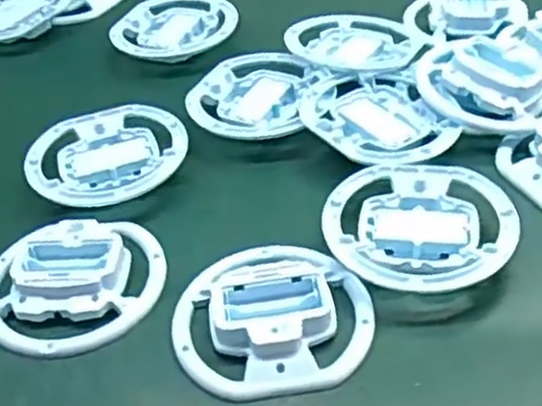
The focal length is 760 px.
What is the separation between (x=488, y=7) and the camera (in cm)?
63.8

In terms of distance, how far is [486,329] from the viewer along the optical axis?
0.400 metres

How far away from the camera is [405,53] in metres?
0.579

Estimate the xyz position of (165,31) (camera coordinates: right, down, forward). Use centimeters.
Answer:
(-9.2, -15.0, 66.2)

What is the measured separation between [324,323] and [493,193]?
0.136m

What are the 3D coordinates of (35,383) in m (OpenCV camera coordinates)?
(-0.122, 0.093, 0.395)

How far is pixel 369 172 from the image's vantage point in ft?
1.553

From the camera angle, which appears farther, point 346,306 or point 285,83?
point 285,83

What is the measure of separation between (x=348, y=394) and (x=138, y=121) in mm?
268

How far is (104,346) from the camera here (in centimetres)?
41.0

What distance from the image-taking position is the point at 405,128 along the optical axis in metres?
0.516

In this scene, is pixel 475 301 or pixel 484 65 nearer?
pixel 475 301

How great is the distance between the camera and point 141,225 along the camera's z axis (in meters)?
0.471

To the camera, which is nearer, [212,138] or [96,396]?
[96,396]

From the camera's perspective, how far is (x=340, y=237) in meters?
0.430

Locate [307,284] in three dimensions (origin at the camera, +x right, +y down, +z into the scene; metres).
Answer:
(0.019, 0.043, 0.406)

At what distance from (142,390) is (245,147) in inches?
7.94

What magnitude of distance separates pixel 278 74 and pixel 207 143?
0.320 ft

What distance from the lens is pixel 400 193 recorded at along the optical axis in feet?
1.526

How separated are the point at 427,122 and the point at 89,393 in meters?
0.281

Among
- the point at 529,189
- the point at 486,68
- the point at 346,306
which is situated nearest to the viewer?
the point at 346,306

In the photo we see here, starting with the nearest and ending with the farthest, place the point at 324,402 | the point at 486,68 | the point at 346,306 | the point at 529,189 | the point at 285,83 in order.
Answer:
the point at 324,402 < the point at 346,306 < the point at 529,189 < the point at 486,68 < the point at 285,83

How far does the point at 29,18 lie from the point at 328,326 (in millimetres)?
452
